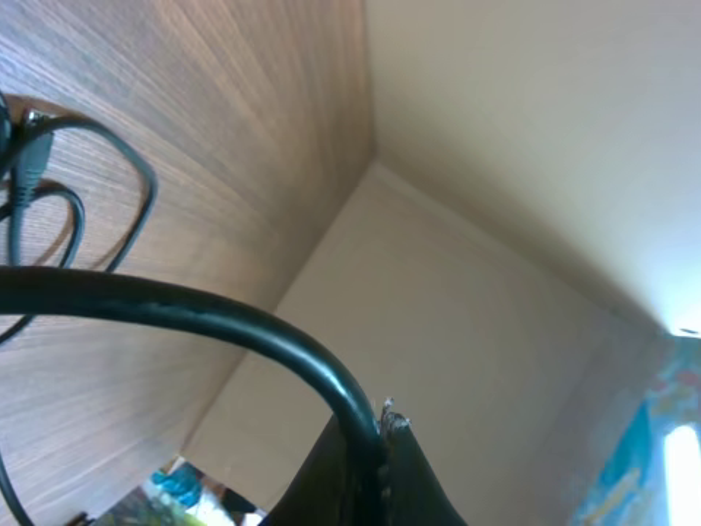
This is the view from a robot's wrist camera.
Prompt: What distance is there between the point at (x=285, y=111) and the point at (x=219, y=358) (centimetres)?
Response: About 51.7 cm.

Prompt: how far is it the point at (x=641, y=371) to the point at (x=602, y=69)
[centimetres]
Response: About 84.4 cm.

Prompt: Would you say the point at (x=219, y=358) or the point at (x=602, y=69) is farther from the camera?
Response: The point at (x=219, y=358).

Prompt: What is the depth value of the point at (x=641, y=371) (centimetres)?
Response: About 98.4 cm.

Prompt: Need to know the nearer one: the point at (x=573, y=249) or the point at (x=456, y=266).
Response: The point at (x=573, y=249).

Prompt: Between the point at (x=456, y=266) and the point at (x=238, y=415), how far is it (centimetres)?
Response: About 57.9 cm.

